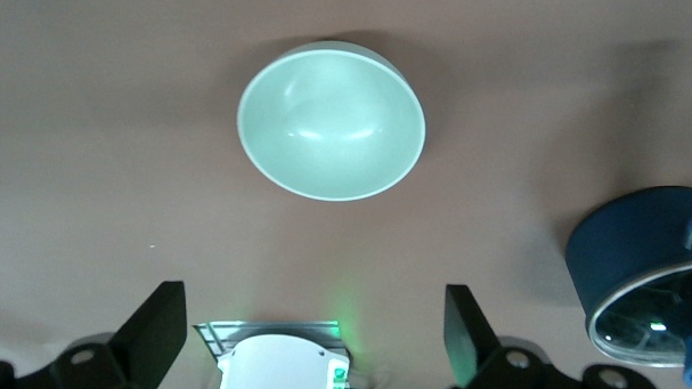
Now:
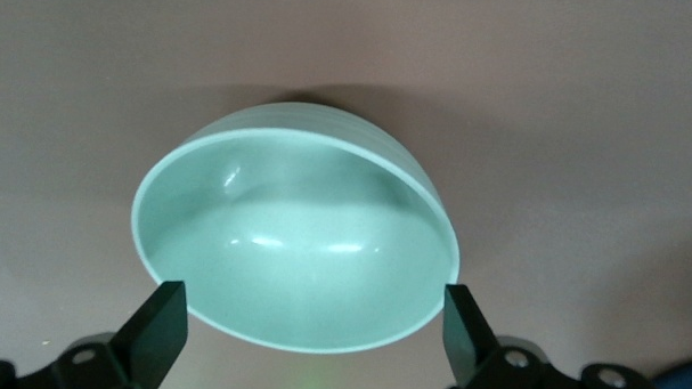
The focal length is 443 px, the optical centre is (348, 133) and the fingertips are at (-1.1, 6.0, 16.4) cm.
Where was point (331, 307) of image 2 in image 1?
[353, 172]
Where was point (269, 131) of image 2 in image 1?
[312, 53]
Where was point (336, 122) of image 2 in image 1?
[351, 46]
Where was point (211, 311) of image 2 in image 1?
[283, 180]
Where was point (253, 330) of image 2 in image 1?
[307, 189]
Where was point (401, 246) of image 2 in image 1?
[394, 130]
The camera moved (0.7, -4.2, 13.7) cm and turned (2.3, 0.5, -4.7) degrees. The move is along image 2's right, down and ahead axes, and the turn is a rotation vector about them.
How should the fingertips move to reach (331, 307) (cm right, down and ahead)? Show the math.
In image 1: (353, 172)
Lens distortion: small
With the camera's turn undone = (353, 172) rotated by (-2.3, -0.5, 4.7) degrees = (345, 190)
Disparity in y = 190 - 307 = -117 px
Pixels from centre = 190 - 133 = 57 px
Depth = (focal length * move down - pixels from centre * move ahead) / disparity = (443 * (-4.2) - 57 * 13.7) / (-117) = (-1860.6 - 780.9) / (-117) = -2641.5 / (-117) = 22.6 cm
Right of the camera = (x - centre x) * depth / focal length = (331 - 348) * 22.6 / 443 = -0.9 cm
Down from the camera = (y - centre y) * depth / focal length = (307 - 133) * 22.6 / 443 = 8.9 cm
Offset = (right, down, depth) - fingertips = (-0.9, 8.9, 22.6) - (-1.1, 6.0, 16.4) = (0.2, 2.9, 6.2) cm
If I closed now, would that point be between the fingertips? no
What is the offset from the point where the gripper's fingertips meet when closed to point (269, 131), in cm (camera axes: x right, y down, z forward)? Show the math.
In image 1: (312, 53)
Lens distortion: small
With the camera's turn undone = (312, 53) rotated by (-2.3, -0.5, 4.7) degrees = (314, 68)
Disparity in y = 68 - 131 = -63 px
Pixels from centre = 68 - 133 = -65 px
Depth = (focal length * move down - pixels from centre * move ahead) / disparity = (443 * (-4.2) - (-65) * 13.7) / (-63) = (-1860.6 - (-890.5)) / (-63) = -970.1 / (-63) = 15.4 cm
Right of the camera = (x - centre x) * depth / focal length = (269 - 348) * 15.4 / 443 = -2.7 cm
Down from the camera = (y - centre y) * depth / focal length = (131 - 133) * 15.4 / 443 = -0.1 cm
Offset = (right, down, depth) - fingertips = (-2.7, -0.1, 15.4) - (-1.1, 6.0, 16.4) = (-1.6, -6.1, -1.0) cm
If I closed now, would that point be between the fingertips? no
